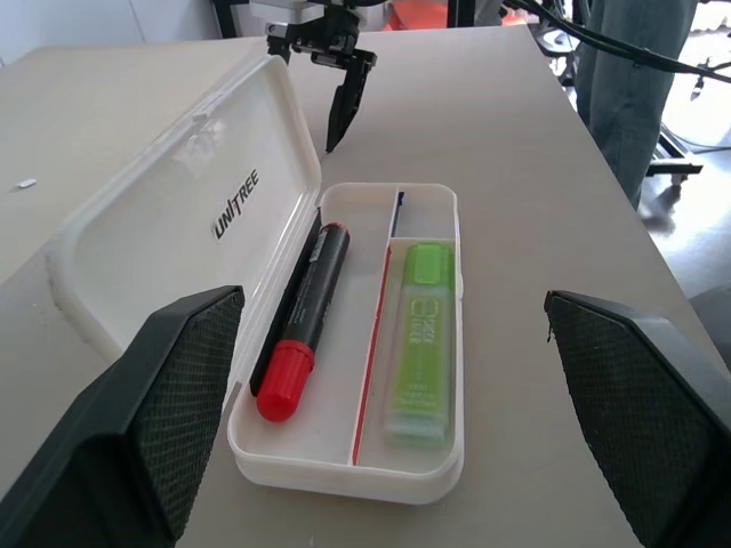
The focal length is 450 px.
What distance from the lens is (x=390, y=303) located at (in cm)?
23.0

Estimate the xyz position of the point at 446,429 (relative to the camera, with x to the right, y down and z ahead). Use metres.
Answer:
(0.030, 0.058, 0.168)

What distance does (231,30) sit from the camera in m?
1.09

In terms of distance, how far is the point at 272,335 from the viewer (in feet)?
0.64

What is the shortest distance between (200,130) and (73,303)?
83 mm

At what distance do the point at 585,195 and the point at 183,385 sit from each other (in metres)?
0.30

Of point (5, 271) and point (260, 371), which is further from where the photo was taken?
point (5, 271)

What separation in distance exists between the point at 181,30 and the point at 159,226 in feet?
3.19

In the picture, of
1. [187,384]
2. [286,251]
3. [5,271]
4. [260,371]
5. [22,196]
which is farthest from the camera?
[22,196]

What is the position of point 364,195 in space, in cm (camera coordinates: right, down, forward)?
(0.0, -5.3, 29.9)

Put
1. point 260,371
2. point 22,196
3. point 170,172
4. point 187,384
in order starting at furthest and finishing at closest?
point 22,196, point 260,371, point 170,172, point 187,384

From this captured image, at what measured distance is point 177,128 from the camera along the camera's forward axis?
0.15m

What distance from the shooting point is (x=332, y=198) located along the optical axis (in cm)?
29.5

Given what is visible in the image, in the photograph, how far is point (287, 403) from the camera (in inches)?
6.77

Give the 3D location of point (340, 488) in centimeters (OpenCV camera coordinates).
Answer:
(-0.9, 7.4, 15.5)

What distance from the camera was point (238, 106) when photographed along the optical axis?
7.50 inches

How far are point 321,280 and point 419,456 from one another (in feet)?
0.30

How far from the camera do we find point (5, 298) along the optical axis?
0.27 metres

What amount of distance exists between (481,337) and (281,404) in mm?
106

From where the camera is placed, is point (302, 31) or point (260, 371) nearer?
point (260, 371)

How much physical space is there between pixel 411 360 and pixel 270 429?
0.207 ft

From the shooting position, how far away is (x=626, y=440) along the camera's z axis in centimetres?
7.2

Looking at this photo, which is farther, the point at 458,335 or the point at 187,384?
the point at 458,335
